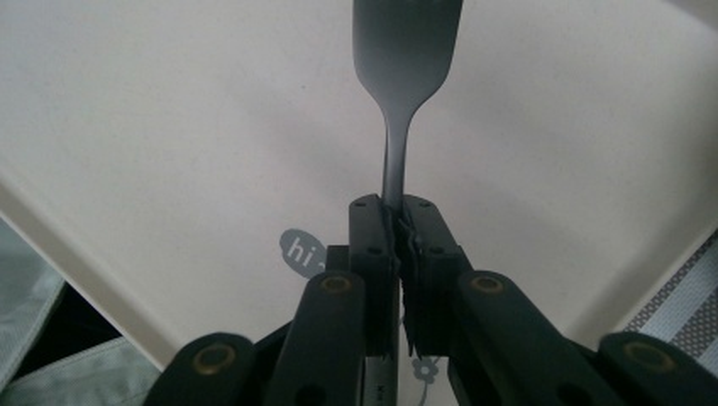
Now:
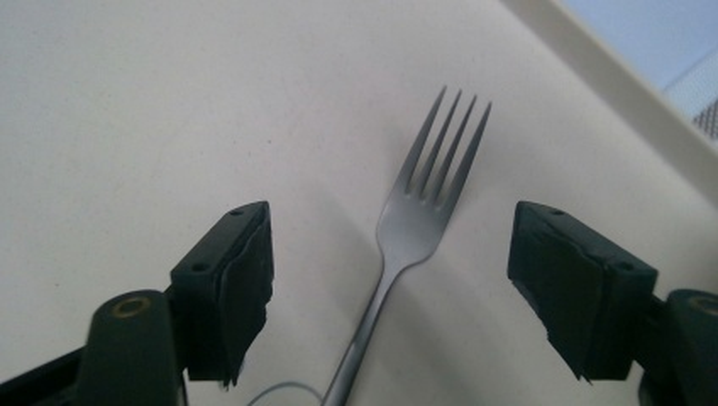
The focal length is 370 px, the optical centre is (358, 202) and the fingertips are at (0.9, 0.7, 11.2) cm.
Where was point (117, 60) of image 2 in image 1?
[151, 53]
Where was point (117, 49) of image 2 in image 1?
[147, 44]
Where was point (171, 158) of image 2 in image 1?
[228, 124]
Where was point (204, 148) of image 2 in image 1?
[250, 108]
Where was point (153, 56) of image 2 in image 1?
[179, 41]
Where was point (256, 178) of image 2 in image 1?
[302, 121]
